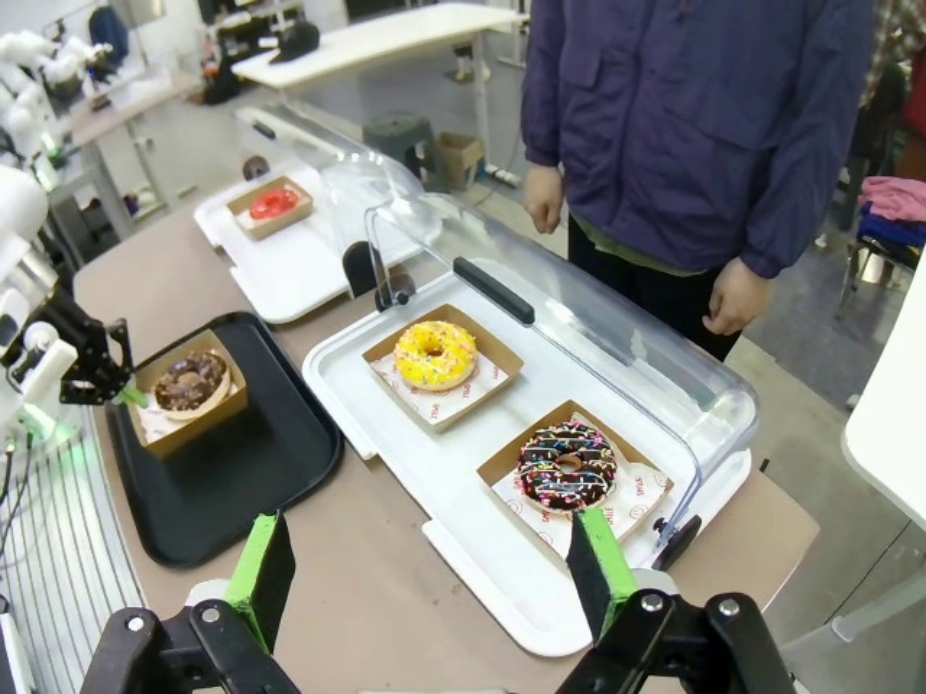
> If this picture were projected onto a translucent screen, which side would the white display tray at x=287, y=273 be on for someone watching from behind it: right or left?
right
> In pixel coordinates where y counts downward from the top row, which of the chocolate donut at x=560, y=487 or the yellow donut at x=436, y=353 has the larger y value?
the chocolate donut
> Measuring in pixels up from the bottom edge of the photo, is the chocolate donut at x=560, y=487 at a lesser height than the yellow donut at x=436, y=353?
yes
